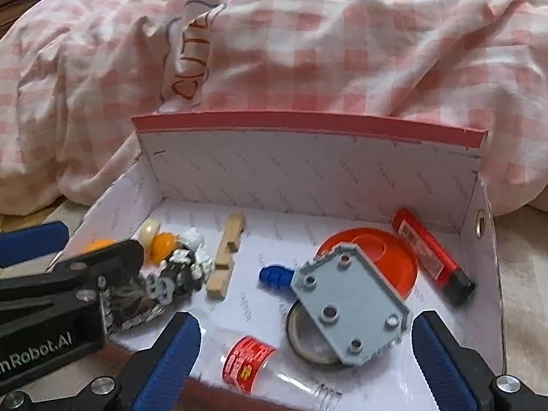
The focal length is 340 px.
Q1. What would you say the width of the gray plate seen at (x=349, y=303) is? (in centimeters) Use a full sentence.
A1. The gray plate seen at (x=349, y=303) has a width of 4.7 centimeters.

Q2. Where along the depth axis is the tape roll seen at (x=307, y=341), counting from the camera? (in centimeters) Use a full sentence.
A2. Relative to the camera, the tape roll seen at (x=307, y=341) sits at a depth of 17.8 centimeters.

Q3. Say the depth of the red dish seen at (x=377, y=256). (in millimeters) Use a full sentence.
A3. The depth of the red dish seen at (x=377, y=256) is 208 millimeters.

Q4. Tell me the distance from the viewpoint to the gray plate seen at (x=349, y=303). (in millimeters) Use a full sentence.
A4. From the viewpoint of this photo, the gray plate seen at (x=349, y=303) is 182 millimeters away.

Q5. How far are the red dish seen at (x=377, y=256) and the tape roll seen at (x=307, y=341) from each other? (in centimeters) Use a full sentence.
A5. Going straight from the red dish seen at (x=377, y=256) to the tape roll seen at (x=307, y=341) covers 6.9 centimeters.

